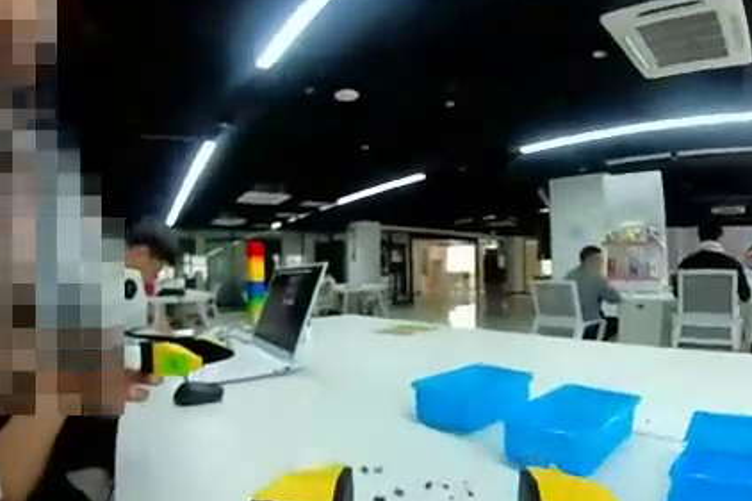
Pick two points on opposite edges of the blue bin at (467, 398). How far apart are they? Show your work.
Physical span: about 17.9 cm
Edge pixels: (418, 413), (530, 383)
Span in pixels = sqrt((530 - 418)^2 + (413 - 383)^2) = 116 px
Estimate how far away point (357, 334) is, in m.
1.39
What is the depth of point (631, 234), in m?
3.57
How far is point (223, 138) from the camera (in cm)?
352.3
